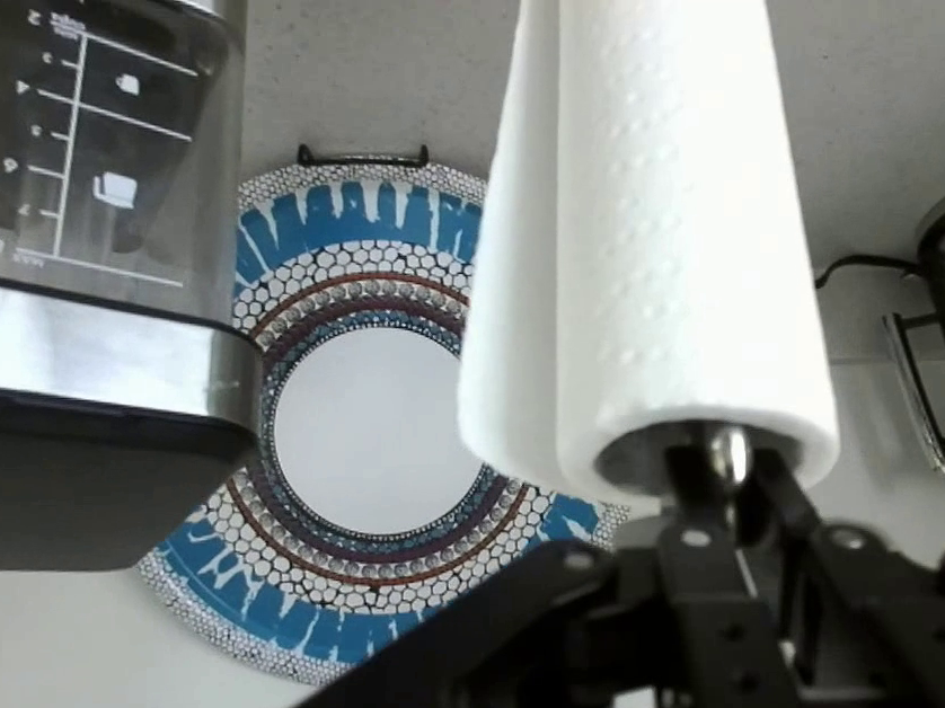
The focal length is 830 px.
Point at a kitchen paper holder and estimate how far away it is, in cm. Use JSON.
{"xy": [680, 248], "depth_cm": 15.5}
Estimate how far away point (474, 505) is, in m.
0.681
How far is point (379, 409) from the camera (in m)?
0.665
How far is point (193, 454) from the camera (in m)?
0.227
